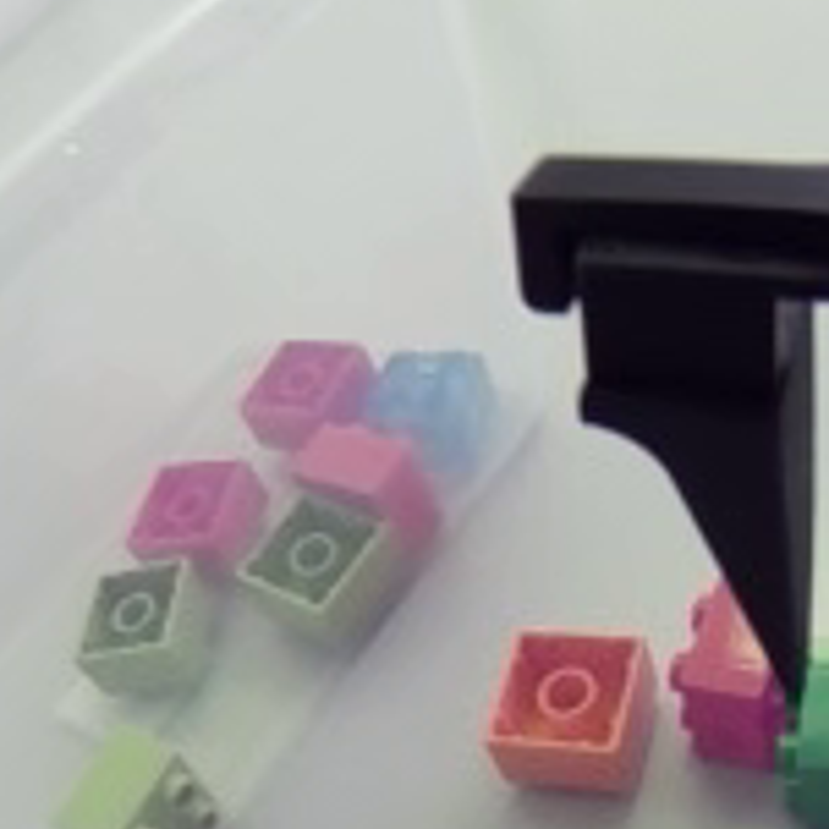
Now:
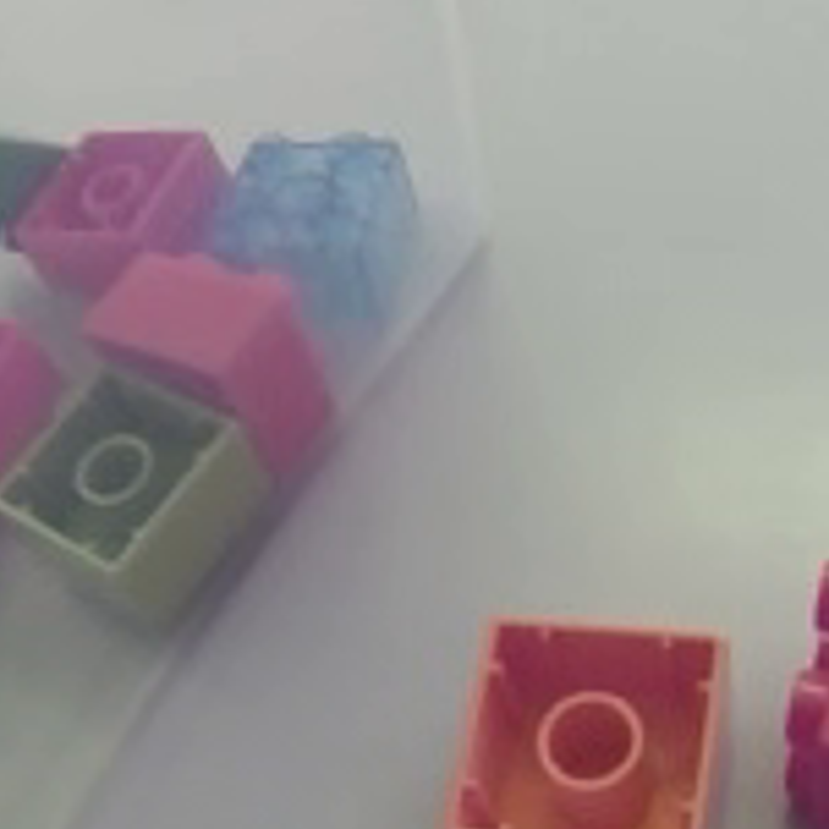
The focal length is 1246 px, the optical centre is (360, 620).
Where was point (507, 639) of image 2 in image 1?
[525, 641]
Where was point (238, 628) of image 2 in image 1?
[382, 647]
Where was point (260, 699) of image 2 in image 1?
[394, 687]
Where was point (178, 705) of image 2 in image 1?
[344, 691]
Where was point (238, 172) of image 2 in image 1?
[383, 372]
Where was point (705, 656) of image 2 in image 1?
[630, 647]
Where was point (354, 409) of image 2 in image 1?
[457, 519]
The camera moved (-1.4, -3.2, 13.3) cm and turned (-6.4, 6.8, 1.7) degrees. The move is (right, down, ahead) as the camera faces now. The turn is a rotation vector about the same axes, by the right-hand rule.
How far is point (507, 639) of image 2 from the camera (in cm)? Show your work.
In image 1: (525, 641)
Lens distortion: small
Without the rotation = (525, 641) rotated by (6.4, -6.8, -1.7) degrees = (375, 499)
Shift in y = 499 - 639 = -140 px
Pixels from centre = 499 - 620 = -121 px
Depth = (focal length × move down - pixels from centre × move ahead) / shift = (1246 × (-3.2) - (-121) × 13.3) / (-140) = (-3987.2 - (-1609.3)) / (-140) = -2377.9 / (-140) = 17.0 cm
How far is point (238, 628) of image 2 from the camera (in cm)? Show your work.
In image 1: (382, 647)
Lens distortion: small
Without the rotation = (382, 647) rotated by (6.4, -6.8, -1.7) degrees = (232, 509)
Shift in y = 509 - 628 = -119 px
Pixels from centre = 509 - 620 = -111 px
Depth = (focal length × move down - pixels from centre × move ahead) / shift = (1246 × (-3.2) - (-111) × 13.3) / (-119) = (-3987.2 - (-1476.3)) / (-119) = -2510.9 / (-119) = 21.1 cm
